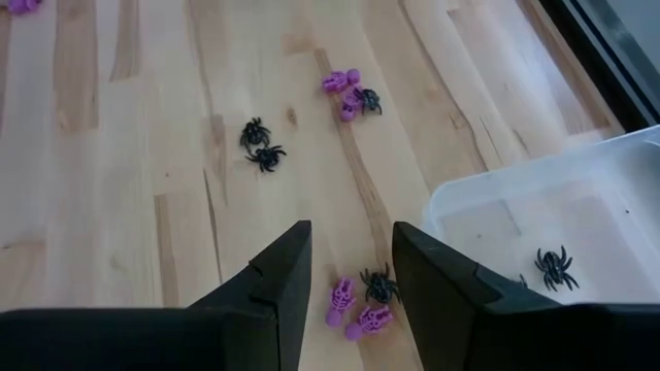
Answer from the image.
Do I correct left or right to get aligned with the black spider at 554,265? Right
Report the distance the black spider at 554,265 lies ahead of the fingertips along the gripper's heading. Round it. 11cm
